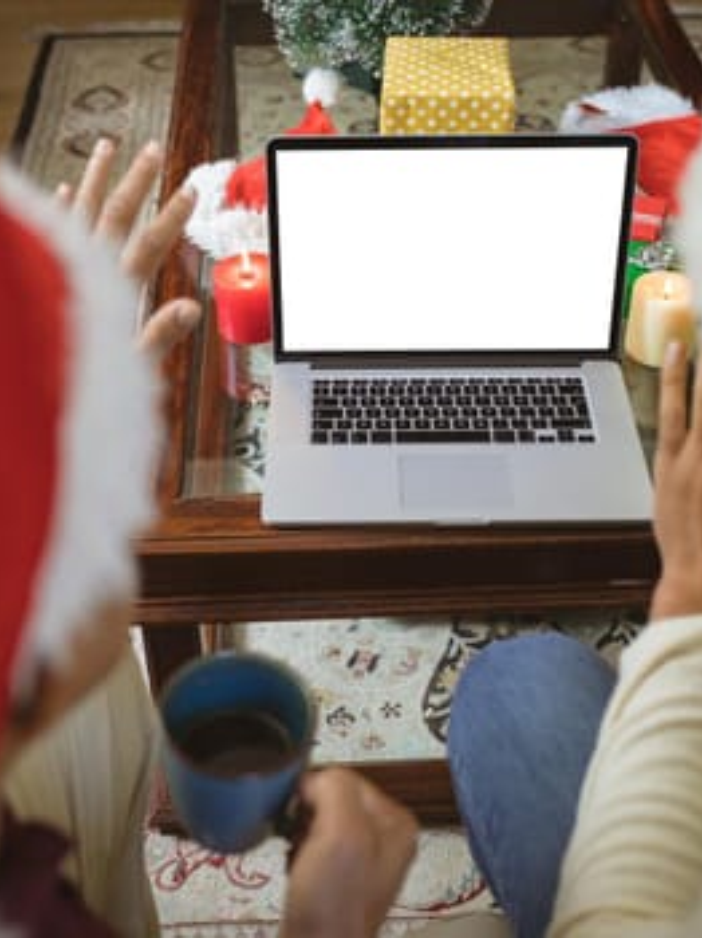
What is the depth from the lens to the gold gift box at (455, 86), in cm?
141.3
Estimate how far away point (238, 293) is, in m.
1.303
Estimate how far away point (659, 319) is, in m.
1.246
